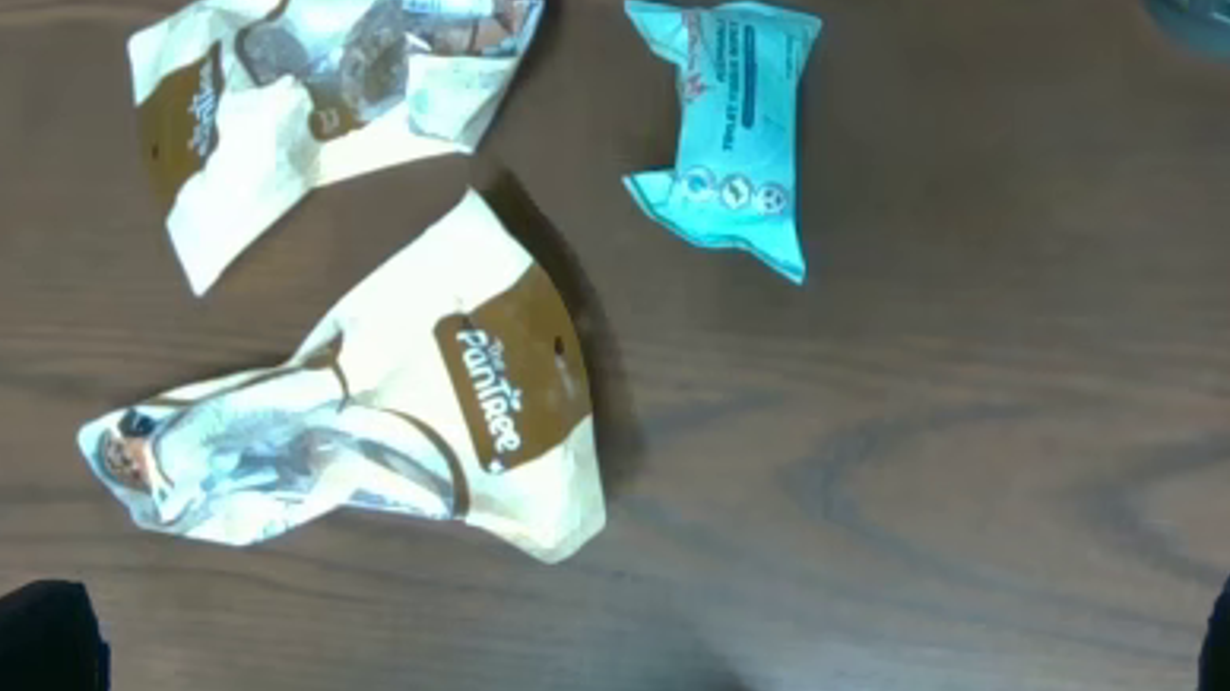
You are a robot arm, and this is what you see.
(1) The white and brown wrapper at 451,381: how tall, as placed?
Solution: about 1.5 in
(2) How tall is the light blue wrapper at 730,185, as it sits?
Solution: about 1.9 in
